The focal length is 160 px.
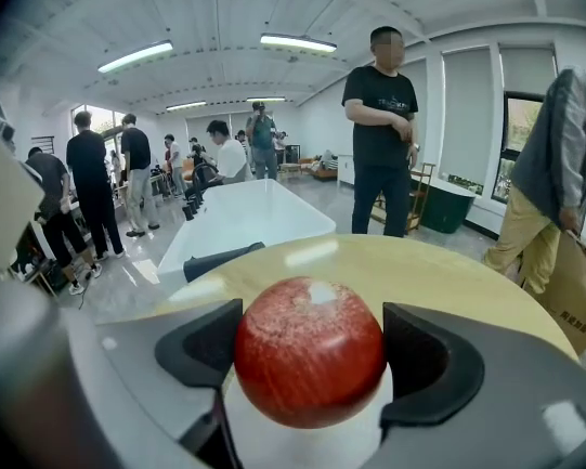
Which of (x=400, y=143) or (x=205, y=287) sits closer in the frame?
(x=205, y=287)

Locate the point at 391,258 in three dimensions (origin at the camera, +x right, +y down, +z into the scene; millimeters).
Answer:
(156, 40, 232)

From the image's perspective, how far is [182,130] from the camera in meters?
4.709

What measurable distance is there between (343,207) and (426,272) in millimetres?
2381

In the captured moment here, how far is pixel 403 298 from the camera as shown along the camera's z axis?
16.8 cm

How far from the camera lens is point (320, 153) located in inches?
181.98

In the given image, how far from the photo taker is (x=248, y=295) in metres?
0.219

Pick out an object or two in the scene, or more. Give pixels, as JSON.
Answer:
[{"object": "plate", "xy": [291, 453]}, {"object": "apple", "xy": [310, 350]}]

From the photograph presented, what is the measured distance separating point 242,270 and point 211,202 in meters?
1.391

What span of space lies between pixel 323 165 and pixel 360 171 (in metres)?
3.522

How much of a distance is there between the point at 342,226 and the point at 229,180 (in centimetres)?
145.7

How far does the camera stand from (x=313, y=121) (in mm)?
4392

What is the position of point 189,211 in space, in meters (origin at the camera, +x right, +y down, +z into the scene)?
(-0.632, -0.129, 0.913)

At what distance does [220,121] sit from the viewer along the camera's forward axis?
4.960ft

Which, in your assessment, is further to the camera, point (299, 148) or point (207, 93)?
point (299, 148)

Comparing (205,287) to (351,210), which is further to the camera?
(351,210)

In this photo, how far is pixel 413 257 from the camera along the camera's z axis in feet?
0.732

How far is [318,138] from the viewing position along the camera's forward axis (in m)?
4.433
